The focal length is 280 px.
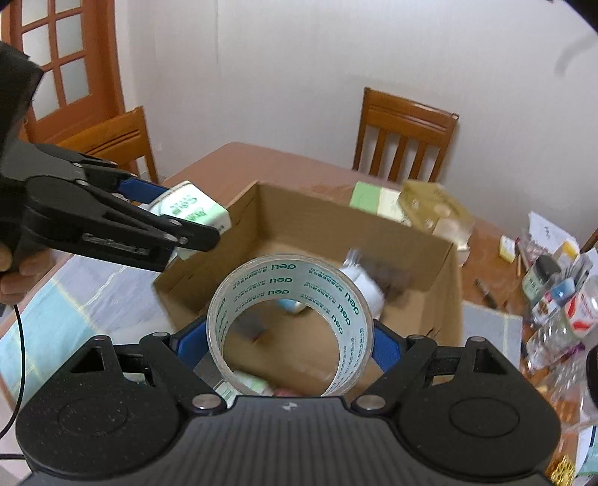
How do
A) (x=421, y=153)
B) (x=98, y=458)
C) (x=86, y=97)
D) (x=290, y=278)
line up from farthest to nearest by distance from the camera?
(x=86, y=97) → (x=421, y=153) → (x=290, y=278) → (x=98, y=458)

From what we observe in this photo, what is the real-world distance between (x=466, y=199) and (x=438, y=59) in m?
0.607

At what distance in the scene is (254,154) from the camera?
26.91 inches

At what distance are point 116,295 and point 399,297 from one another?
1.361ft

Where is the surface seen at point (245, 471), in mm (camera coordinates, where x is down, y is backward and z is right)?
(36, -36, -7)

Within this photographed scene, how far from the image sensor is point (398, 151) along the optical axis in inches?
39.87

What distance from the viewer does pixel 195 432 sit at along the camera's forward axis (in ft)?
0.147

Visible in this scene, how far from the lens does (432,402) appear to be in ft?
0.170

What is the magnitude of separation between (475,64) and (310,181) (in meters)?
0.831

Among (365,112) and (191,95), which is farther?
(191,95)

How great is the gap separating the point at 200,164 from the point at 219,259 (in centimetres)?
39.7

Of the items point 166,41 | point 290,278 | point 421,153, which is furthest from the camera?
point 166,41

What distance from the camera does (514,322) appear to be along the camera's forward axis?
33.1cm

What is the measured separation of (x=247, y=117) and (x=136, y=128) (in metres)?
0.728

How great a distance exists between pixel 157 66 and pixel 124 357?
1836 millimetres

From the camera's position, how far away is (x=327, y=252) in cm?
41.3

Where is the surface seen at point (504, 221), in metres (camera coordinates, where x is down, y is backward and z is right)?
(-0.162, -0.974, 0.970)

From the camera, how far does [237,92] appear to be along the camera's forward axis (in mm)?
1198

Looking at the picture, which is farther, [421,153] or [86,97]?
[86,97]

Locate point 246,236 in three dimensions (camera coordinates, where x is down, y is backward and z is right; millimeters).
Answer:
(-29, -402, -64)

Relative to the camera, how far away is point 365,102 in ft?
3.087

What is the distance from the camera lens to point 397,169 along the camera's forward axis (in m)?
1.056

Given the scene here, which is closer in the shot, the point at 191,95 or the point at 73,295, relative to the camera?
the point at 73,295
